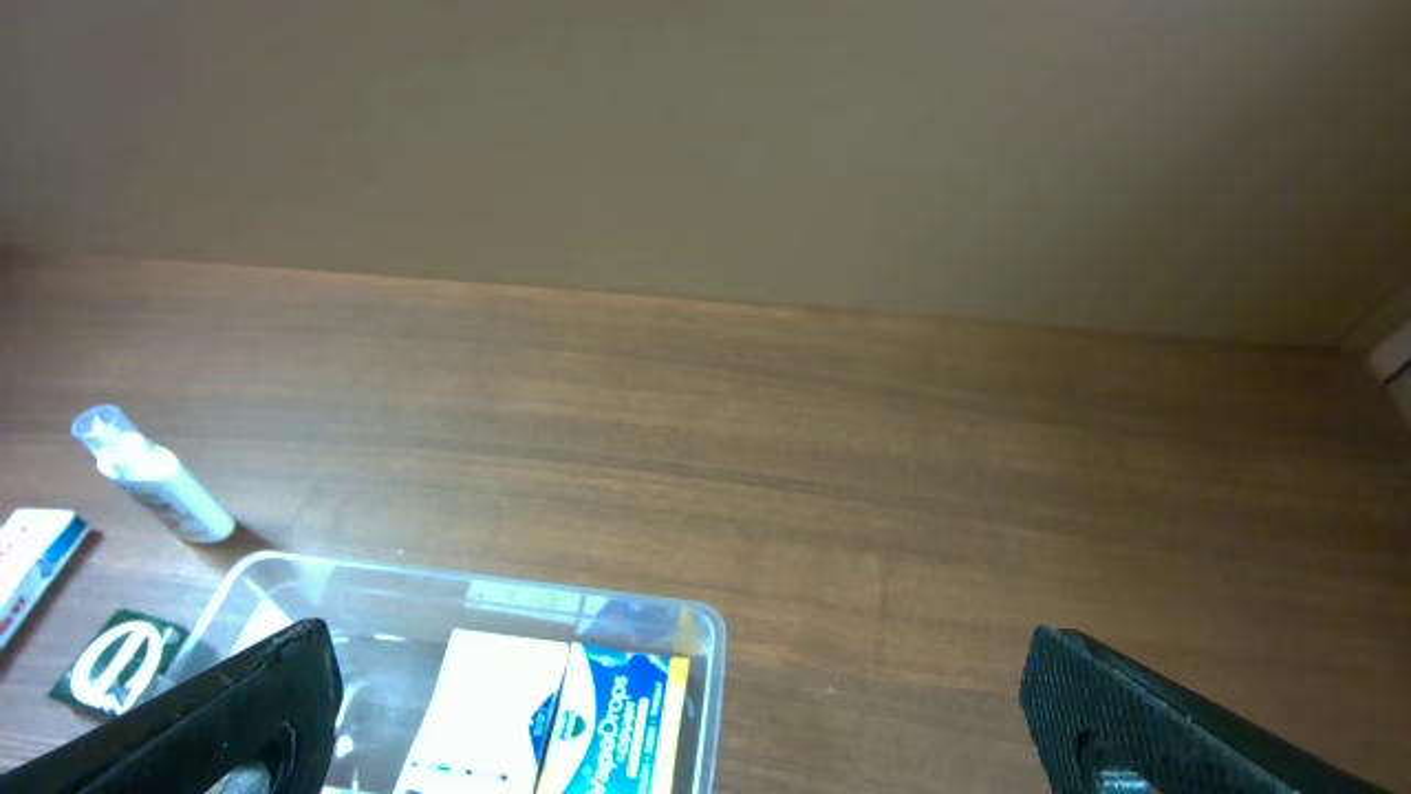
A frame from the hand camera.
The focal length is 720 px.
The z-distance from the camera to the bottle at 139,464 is 50 centimetres.
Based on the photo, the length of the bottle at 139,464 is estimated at 14 centimetres.
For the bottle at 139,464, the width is 4 centimetres.
